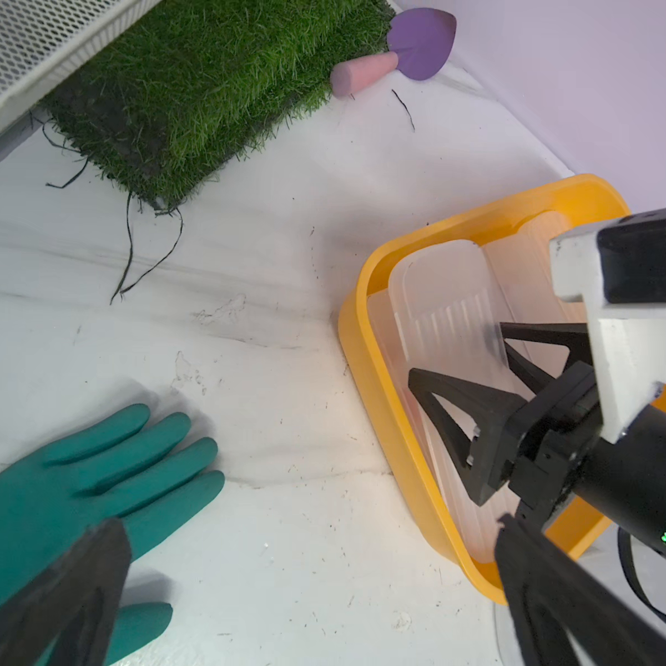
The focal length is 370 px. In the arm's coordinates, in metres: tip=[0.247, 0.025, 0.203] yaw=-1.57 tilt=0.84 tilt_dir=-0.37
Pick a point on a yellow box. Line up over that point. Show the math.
Yellow box: at (584, 197)
Spot straight below the gripper: (226, 485)
Gap right in the image ≈ 0.346 m
Gap up in the image ≈ 0.257 m
Image right, in the arm's axes = (cos(yaw), sin(yaw)) = (cos(-1.57), sin(-1.57)) = (0.001, -1.000)
Image up, in the arm's axes = (-sin(yaw), cos(yaw)) = (1.000, 0.001)
Move = gap right · image right + gap up · image up = 0.346 · (0.001, -1.000) + 0.257 · (1.000, 0.001) = (0.257, -0.346) m
Goal = tip + move = (0.247, 0.025) + (0.257, -0.346) = (0.504, -0.321) m
Distance to move = √(0.257² + (-0.346)²) = 0.431 m
Already lined up (within 0.02 m)? 0.431 ≥ 0.02, so no
